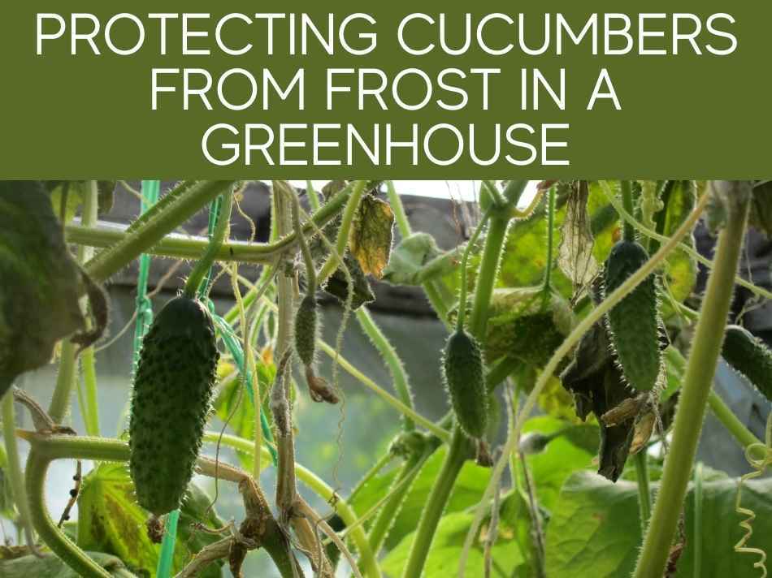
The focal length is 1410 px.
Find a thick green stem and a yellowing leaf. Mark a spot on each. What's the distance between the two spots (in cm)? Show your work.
Thick green stem: at (153, 229), depth ≈ 65.2 cm
Yellowing leaf: at (372, 235), depth ≈ 84.5 cm
Difference in the image plane ≈ 9.9 cm
Depth difference = 84.5 - 65.2 = 19.3 cm
Straight-line distance = √(difference in the image plane² + depth difference²) = √(9.9² + 19.3²) = 21.7 cm
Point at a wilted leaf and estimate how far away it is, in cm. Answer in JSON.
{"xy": [577, 238], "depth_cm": 80.8}
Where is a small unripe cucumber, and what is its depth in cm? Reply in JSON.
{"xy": [171, 402], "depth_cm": 64.1}
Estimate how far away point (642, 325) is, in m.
0.68
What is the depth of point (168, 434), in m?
0.63
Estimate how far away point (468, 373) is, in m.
0.79
